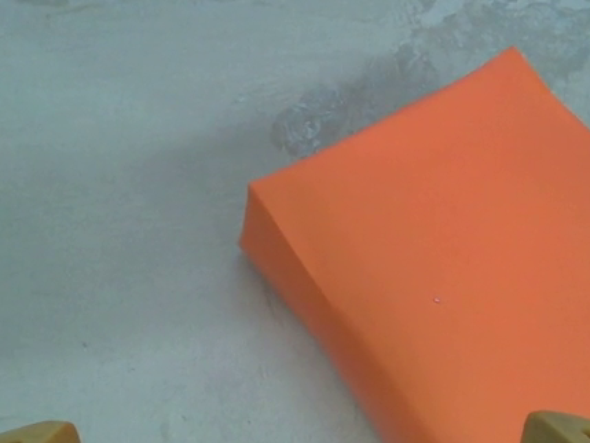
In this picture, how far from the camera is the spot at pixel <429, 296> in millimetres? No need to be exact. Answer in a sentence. The distance from the camera to the spot at pixel <429, 296> is 203 mm.
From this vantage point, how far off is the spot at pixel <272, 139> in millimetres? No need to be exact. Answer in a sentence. Measured from the camera, the spot at pixel <272, 139> is 310 mm away.
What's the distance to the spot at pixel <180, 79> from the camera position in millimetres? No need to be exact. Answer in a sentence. From where the picture was taken, the spot at pixel <180, 79> is about 321 mm away.
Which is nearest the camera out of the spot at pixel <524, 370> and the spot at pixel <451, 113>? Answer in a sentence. Comparing how far the spot at pixel <524, 370> and the spot at pixel <451, 113> are from the camera, the nearer is the spot at pixel <524, 370>.
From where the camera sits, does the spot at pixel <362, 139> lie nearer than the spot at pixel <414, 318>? no
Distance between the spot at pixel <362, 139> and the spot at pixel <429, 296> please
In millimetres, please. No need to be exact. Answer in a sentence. Between the spot at pixel <362, 139> and the spot at pixel <429, 296>, the distance is 72 mm.
